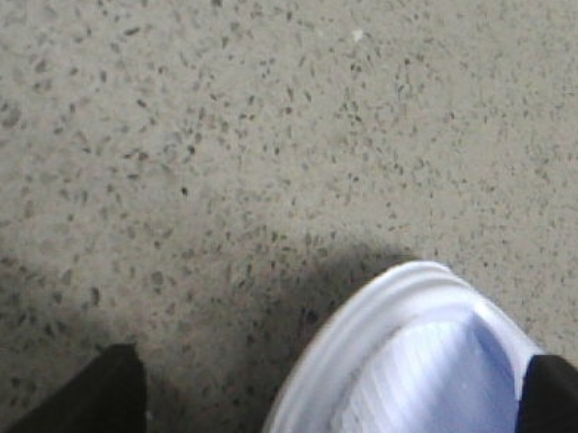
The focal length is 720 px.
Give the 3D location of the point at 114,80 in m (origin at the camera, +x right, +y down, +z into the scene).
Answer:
(-0.034, -0.027, 0.146)

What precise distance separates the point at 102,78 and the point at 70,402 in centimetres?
7.2

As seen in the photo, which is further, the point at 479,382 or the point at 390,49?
the point at 390,49

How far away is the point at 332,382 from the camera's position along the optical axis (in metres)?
0.140

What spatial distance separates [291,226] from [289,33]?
0.047 m

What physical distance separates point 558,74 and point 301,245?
0.143 m

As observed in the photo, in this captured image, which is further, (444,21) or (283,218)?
(444,21)

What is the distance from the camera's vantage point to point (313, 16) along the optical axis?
0.182 metres

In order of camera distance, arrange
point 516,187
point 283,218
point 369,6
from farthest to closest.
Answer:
point 516,187
point 369,6
point 283,218

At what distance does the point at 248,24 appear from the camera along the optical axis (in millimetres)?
169

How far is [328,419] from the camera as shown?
0.137m

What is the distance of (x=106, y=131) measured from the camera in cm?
14.4

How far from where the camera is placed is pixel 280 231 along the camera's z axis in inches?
6.75

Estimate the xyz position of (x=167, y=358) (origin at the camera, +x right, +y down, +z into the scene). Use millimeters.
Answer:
(-24, 29, 150)

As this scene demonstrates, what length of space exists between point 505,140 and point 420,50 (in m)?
0.048

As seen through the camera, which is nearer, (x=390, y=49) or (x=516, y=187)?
(x=390, y=49)

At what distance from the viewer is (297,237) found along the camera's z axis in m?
0.175

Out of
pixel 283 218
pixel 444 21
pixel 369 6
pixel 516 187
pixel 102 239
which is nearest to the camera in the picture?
pixel 102 239

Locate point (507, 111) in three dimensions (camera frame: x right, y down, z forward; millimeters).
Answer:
(73, -35, 239)

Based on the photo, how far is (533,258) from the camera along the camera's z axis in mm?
244

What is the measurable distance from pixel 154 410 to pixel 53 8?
0.080 meters

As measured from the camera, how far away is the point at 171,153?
15.3 centimetres

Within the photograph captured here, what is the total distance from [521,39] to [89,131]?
16.5cm
